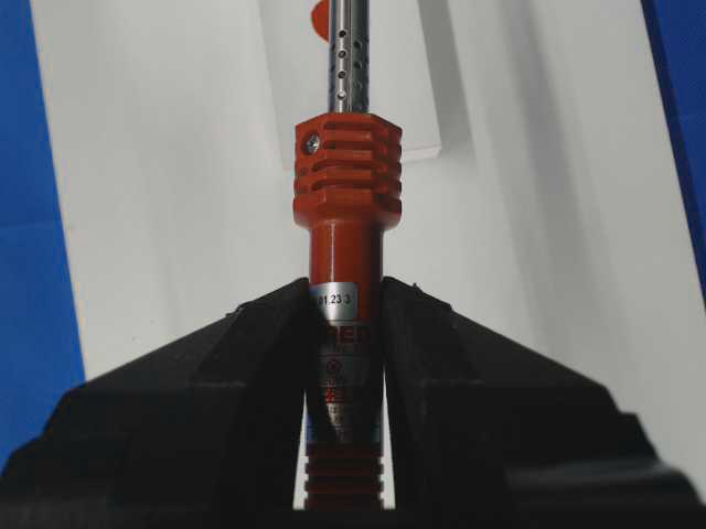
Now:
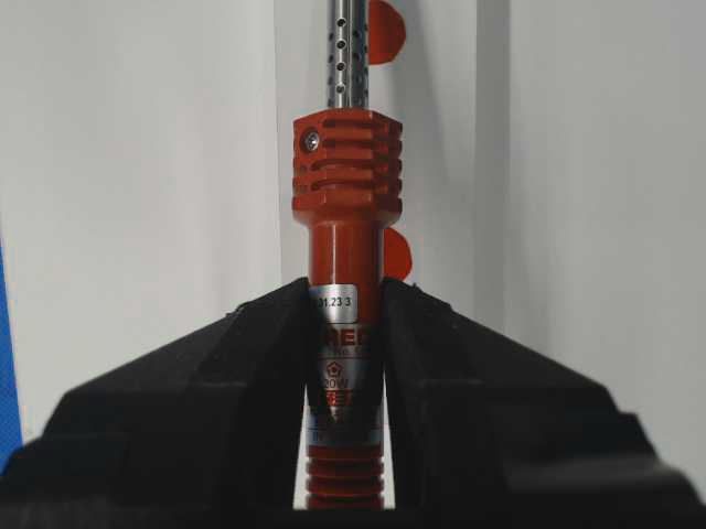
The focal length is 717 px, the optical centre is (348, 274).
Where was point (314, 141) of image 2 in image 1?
moved
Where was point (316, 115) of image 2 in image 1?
moved
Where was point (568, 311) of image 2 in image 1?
[517, 72]
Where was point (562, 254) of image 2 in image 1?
[503, 28]
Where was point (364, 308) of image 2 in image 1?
moved
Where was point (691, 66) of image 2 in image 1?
out of view
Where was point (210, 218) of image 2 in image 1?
[213, 40]
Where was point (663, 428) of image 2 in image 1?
[619, 160]
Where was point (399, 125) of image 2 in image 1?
moved
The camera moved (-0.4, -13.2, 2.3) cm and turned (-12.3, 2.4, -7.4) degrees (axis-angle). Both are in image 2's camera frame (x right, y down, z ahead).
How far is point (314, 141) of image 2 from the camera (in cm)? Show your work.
Same point in image 1: it moved, so can't triangulate
Depth by eye ≈ 15.5 cm
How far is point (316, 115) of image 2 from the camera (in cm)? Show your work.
Same point in image 1: it moved, so can't triangulate
Depth by eye ≈ 15.3 cm
